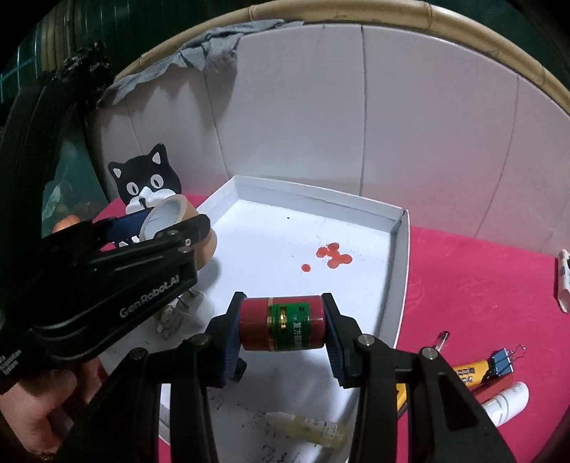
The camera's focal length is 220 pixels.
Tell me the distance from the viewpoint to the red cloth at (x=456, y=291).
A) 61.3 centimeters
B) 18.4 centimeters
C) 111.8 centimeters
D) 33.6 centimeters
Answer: B) 18.4 centimeters
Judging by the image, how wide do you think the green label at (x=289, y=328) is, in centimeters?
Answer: 1.9 centimeters
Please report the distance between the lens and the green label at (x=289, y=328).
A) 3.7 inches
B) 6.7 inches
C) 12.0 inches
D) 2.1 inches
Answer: A) 3.7 inches
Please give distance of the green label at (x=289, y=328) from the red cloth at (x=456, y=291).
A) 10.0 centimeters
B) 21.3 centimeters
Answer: B) 21.3 centimeters
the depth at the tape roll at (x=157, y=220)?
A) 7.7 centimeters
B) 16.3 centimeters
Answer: B) 16.3 centimeters
